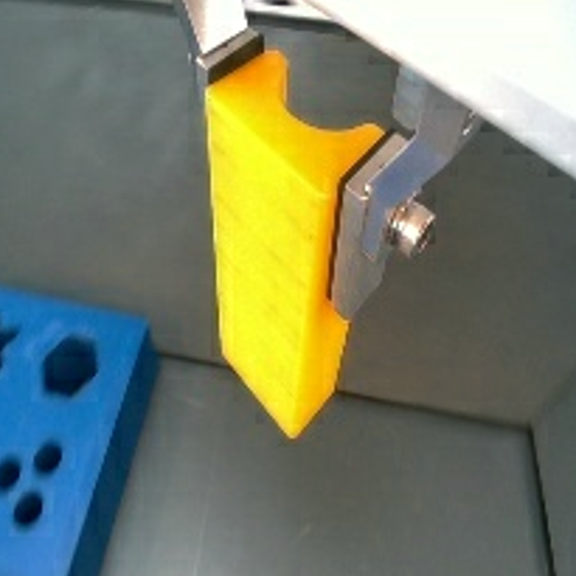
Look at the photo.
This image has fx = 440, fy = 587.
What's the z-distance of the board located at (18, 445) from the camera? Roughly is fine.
28 centimeters
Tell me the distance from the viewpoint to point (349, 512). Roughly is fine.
33 centimeters
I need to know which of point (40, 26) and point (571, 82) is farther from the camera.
point (40, 26)
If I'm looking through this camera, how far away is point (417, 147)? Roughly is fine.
10 centimeters
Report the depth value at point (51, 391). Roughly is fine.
32 centimeters
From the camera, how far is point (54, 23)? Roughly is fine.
35 centimeters
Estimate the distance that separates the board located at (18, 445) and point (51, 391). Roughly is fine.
4 centimeters
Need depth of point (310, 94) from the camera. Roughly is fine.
34 centimeters
